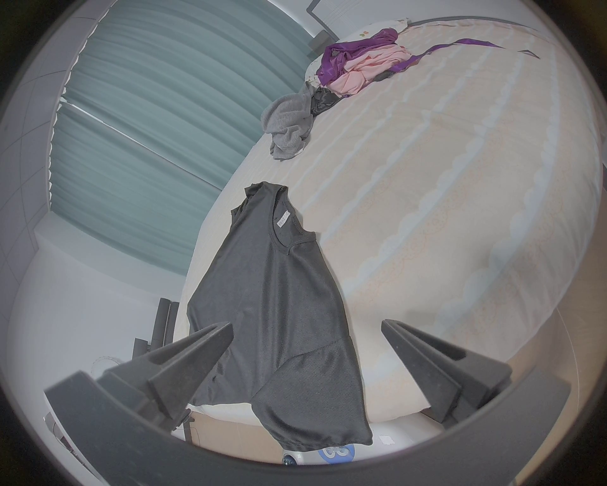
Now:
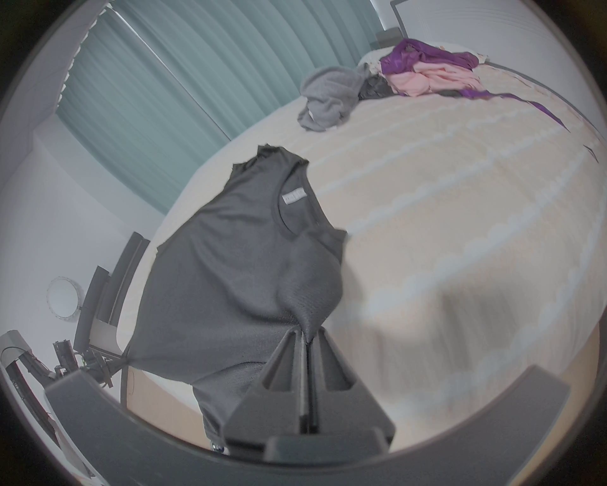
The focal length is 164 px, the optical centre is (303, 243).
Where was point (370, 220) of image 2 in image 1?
[343, 215]
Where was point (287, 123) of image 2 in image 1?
[263, 159]
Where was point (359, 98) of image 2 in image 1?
[313, 114]
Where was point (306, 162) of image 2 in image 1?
[286, 188]
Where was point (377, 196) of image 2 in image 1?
[344, 195]
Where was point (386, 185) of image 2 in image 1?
[349, 183]
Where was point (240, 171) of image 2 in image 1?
[238, 214]
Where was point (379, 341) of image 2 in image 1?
[374, 302]
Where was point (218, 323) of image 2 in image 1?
[256, 337]
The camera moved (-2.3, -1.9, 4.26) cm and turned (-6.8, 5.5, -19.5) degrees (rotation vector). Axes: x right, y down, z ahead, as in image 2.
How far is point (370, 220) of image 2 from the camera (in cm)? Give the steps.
Match in image 1: (343, 215)
Lens distortion: small
Without the rotation = (343, 215) rotated by (6.8, -5.5, 19.5) degrees = (338, 208)
Disparity in x = 338 - 370 = -32 px
Pixels from centre = 338 - 303 = 35 px
Depth = (focal length * move right - pixels from centre * move ahead) / disparity = (164 * (-2.3) - 35 * 4.26) / (-32) = (-377.2 - 149.1) / (-32) = -526.3 / (-32) = 16.4 cm
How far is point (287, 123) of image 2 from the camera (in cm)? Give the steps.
Match in image 1: (263, 159)
Lens distortion: too large to triangulate
Estimated depth: about 51.8 cm
